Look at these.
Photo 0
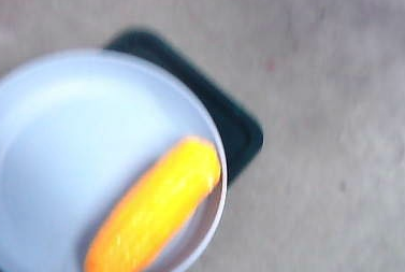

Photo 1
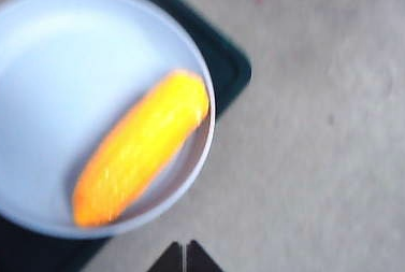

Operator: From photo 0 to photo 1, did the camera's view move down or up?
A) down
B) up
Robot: A)
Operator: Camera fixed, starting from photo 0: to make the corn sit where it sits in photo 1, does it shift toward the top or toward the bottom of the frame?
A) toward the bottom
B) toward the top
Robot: B)
